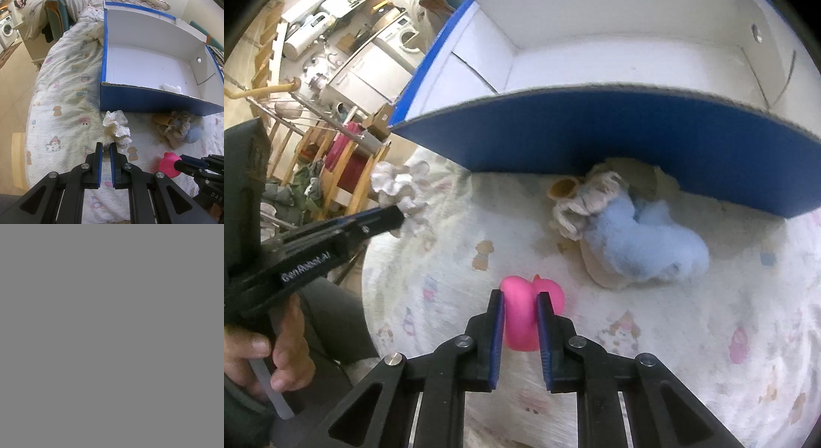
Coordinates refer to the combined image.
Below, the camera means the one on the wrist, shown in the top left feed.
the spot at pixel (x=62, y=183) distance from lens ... 2in.
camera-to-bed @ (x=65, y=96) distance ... 8in.
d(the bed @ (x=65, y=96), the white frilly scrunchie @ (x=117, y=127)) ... 6in.
